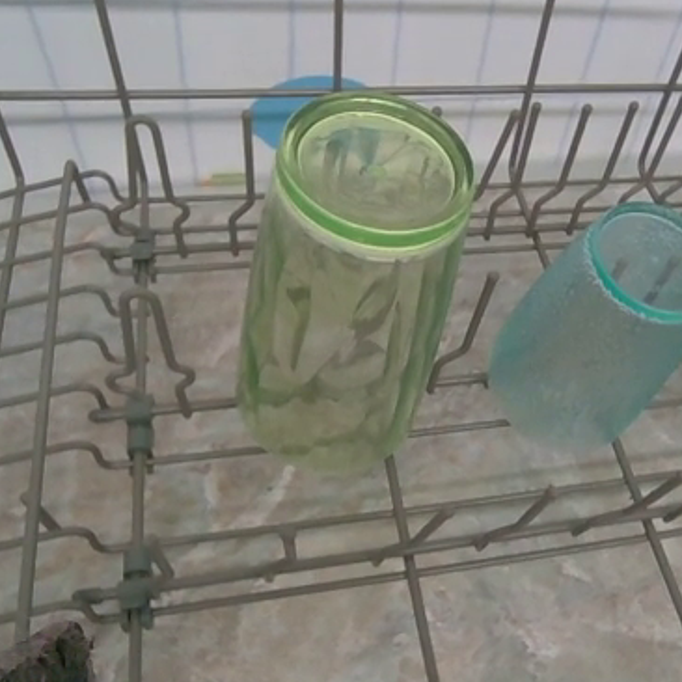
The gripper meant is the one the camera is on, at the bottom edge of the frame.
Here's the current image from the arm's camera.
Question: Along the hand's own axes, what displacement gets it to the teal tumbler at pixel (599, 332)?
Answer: 60 millimetres right, 28 millimetres down, 188 millimetres forward.

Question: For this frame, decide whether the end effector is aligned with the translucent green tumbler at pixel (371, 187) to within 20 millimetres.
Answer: No.

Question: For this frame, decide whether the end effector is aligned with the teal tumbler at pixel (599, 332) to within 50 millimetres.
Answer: No.

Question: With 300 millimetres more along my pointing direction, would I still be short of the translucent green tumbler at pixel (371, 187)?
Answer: No.

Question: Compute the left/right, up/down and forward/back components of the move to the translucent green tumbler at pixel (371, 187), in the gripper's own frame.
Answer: 21 millimetres left, 32 millimetres up, 155 millimetres forward.

